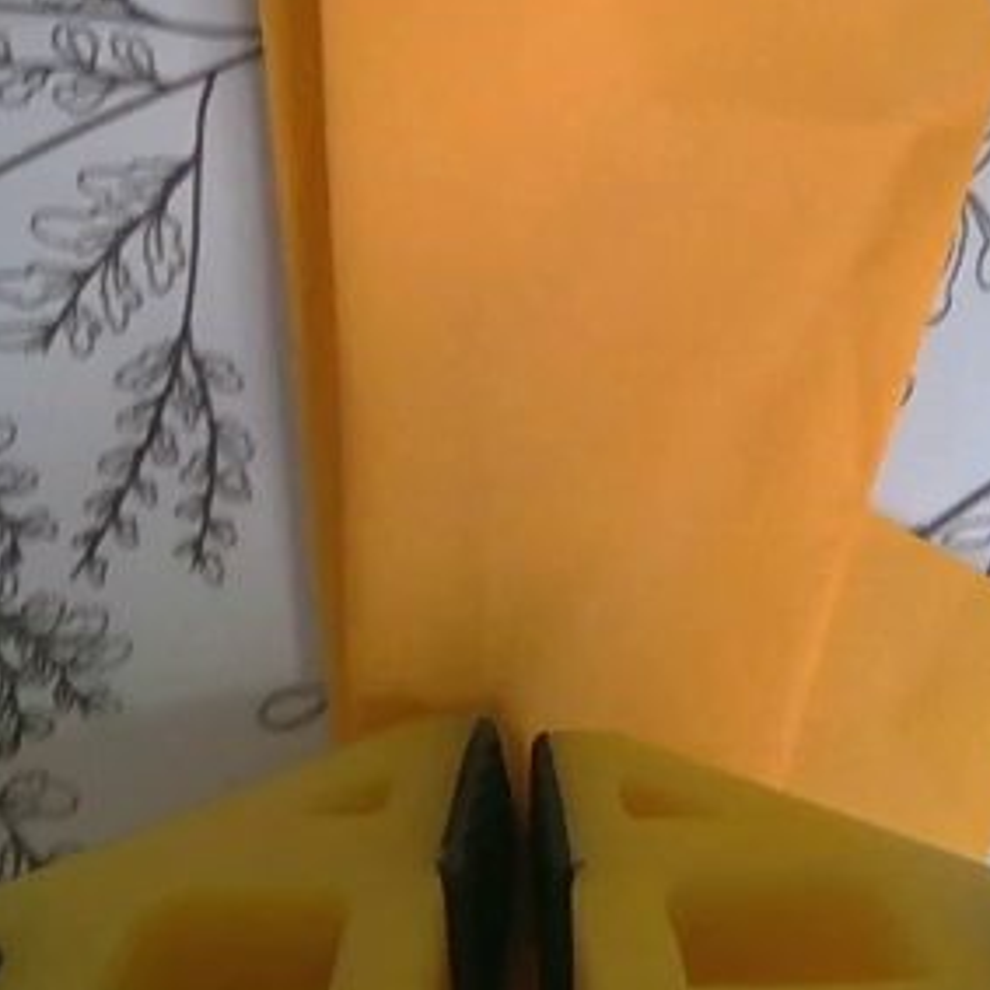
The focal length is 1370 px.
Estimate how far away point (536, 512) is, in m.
0.10
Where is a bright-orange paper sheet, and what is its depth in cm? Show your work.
Location: (634, 40)
Edges: (282, 184), (986, 117)
Size in the image = √((986 - 282)² + (184 - 117)²) = 707 px
Real size ≈ 5.8 cm
Depth = focal length × real size / size in the image = 1370 × 5.8 / 707 = 11.2 cm
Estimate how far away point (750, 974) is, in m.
0.07
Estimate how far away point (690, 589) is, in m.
0.10
